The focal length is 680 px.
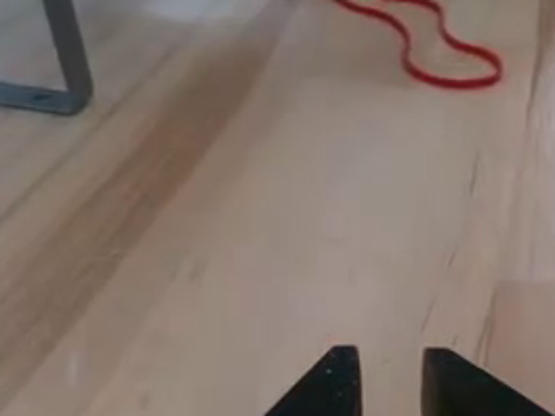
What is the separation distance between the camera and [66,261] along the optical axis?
216 millimetres

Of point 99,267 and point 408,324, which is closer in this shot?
point 408,324

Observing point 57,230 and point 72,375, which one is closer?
point 72,375

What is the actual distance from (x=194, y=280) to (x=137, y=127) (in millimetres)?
93

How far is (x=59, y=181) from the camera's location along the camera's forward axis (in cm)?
25.0

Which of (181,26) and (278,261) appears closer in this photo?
(278,261)

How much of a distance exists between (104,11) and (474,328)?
272mm

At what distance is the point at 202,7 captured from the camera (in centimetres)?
36.6

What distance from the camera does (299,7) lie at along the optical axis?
360 millimetres

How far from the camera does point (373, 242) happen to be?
0.698ft

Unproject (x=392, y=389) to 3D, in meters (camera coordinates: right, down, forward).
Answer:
(0.029, 0.046, 0.169)

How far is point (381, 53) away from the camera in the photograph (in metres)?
0.314

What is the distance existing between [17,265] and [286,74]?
0.468ft

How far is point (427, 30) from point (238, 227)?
165 mm

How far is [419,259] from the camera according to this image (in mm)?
206

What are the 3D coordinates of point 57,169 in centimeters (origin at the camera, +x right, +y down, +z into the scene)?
(-7.9, -1.4, 25.7)

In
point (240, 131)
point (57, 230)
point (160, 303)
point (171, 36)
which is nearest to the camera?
point (160, 303)

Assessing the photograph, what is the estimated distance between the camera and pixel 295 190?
23.7 centimetres

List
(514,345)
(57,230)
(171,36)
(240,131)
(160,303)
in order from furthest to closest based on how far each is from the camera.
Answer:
1. (171,36)
2. (240,131)
3. (57,230)
4. (160,303)
5. (514,345)

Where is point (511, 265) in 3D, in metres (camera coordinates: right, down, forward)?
(0.071, 0.017, 0.201)

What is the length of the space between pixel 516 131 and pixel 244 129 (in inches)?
4.10

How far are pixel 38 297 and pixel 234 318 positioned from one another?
5.9cm

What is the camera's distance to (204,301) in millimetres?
198
